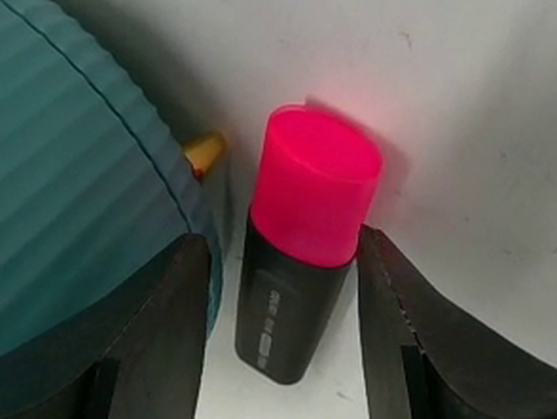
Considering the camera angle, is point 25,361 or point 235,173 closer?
point 25,361

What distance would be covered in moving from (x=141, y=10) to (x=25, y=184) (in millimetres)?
55

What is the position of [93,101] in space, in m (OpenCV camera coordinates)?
(-0.037, -0.022, 0.151)

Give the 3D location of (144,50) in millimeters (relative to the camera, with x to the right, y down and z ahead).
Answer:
(-32, -38, 179)

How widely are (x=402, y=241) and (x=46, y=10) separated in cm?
9.3

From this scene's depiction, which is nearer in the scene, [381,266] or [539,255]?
[381,266]

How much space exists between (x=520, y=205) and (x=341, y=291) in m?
0.064

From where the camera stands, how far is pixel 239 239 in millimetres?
210

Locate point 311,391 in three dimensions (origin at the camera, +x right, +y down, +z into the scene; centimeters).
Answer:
(1.1, 5.8, 24.7)

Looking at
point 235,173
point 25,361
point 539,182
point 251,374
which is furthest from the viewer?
point 251,374

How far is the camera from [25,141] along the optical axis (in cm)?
14.0

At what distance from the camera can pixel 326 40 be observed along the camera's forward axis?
14.6 centimetres

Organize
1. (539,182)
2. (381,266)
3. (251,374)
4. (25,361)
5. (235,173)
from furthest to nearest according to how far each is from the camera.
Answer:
(251,374)
(235,173)
(539,182)
(381,266)
(25,361)

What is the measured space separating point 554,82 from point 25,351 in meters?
0.093

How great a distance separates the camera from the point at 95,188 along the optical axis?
147 mm

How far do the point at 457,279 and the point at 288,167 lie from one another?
0.052 meters

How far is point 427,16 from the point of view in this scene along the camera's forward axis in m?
0.130

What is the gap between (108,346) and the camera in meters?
0.090

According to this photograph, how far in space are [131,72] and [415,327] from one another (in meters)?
0.119

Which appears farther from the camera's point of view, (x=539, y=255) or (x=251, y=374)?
(x=251, y=374)

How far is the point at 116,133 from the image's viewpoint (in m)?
0.152

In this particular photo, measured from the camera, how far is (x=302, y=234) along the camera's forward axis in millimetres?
160

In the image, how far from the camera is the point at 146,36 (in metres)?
0.176
